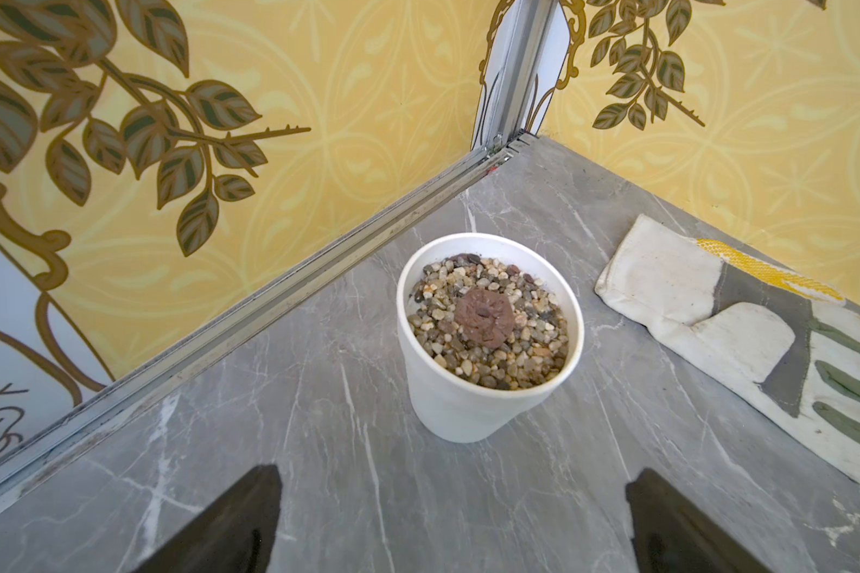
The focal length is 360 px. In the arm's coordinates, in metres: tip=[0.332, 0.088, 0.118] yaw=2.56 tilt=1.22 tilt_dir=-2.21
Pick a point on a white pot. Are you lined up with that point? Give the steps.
White pot: at (463, 410)
Going straight down, the gripper lands at: (408, 560)
Offset right in the picture ≈ 0.016 m
Offset up in the picture ≈ 0.044 m
Picture right, in the arm's axes = (cos(yaw), sin(yaw)) = (cos(2.56), sin(2.56)) = (-0.836, 0.549)
Picture up, in the arm's axes = (-sin(yaw), cos(yaw)) = (-0.549, -0.836)
Move = offset right · picture right + offset up · picture up = 0.016 · (-0.836, 0.549) + 0.044 · (-0.549, -0.836) = (-0.038, -0.028) m
New position = tip + move = (0.332, 0.088) + (-0.038, -0.028) = (0.294, 0.060) m
Length of the move = √((-0.038)² + (-0.028)²) = 0.047 m
Lined up (within 0.02 m)? 0.047 ≥ 0.02, so no
